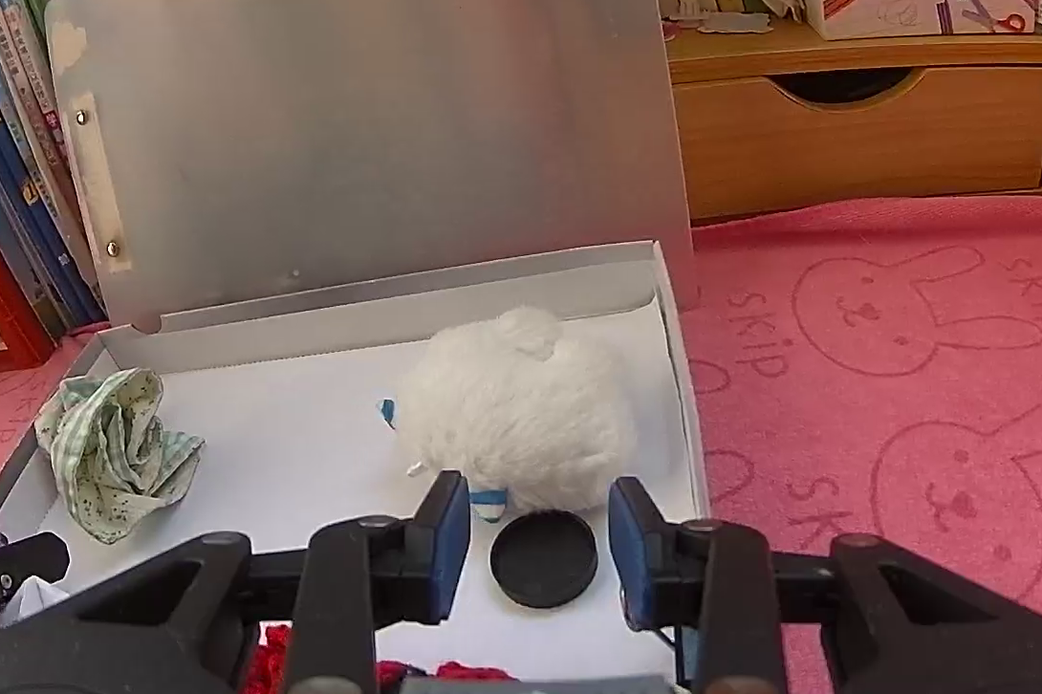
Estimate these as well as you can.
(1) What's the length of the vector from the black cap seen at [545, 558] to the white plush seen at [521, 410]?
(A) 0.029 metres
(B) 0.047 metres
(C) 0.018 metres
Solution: B
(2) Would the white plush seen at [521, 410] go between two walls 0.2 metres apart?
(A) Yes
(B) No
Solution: A
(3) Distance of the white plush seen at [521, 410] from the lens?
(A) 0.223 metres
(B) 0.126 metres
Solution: A
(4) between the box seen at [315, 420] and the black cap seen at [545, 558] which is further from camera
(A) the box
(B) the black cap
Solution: A
